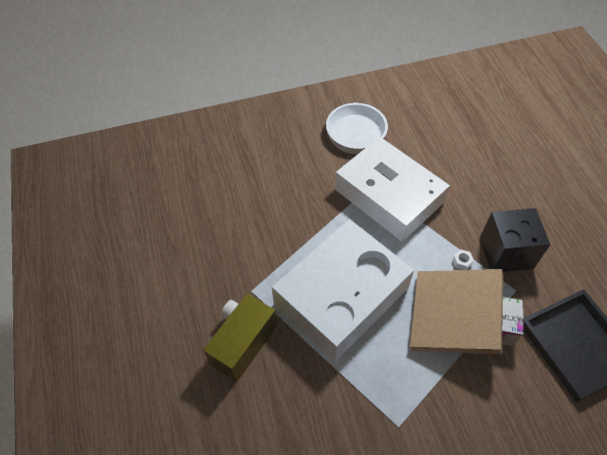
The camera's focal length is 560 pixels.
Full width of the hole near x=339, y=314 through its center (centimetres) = 3.8
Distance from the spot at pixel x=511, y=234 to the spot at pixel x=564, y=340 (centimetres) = 16.4
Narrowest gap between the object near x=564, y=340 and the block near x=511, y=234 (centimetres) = 6.2
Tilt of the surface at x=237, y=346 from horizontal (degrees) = 0
